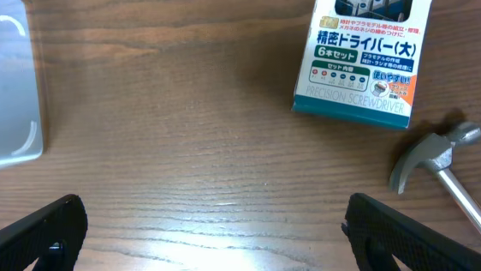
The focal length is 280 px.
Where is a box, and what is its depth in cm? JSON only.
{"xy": [356, 83], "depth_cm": 19.1}
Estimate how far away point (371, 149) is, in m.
0.205
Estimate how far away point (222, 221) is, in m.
0.220
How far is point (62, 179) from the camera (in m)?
0.251
